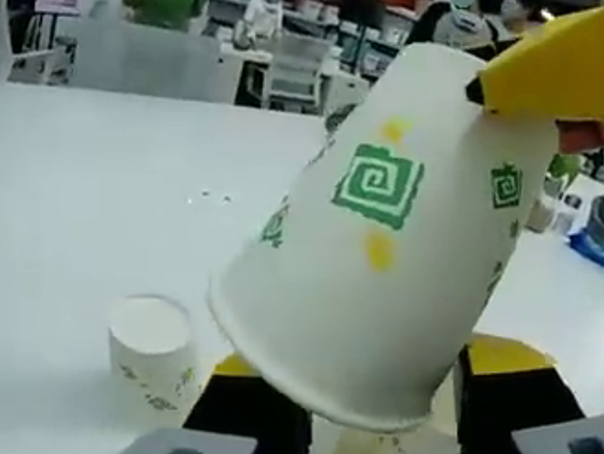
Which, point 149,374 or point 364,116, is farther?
point 149,374

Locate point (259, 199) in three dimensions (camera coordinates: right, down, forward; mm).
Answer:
(-65, -41, 597)

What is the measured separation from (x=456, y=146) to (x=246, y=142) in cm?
79.1

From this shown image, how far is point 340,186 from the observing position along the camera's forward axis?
78mm

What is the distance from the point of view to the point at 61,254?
35.8 centimetres

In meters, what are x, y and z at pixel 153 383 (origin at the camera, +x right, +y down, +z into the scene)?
(-0.092, 0.096, 0.209)

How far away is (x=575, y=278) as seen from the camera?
555 millimetres

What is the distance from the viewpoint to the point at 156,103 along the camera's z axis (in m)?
0.941

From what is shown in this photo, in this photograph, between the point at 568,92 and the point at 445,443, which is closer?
the point at 568,92

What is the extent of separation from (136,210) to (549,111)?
1.616ft

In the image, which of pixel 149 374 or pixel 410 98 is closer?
pixel 410 98

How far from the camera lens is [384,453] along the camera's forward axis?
22.3 centimetres

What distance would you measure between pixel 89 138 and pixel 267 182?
35.0cm

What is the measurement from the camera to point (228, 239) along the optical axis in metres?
0.477

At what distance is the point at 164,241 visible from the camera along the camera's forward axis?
1.440 ft

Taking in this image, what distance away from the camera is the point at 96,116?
0.737 metres

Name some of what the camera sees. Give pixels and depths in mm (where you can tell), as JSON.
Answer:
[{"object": "white table", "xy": [21, 212]}, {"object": "paper cup", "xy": [379, 249], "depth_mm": 73}]

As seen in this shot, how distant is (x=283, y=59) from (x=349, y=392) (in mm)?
3106
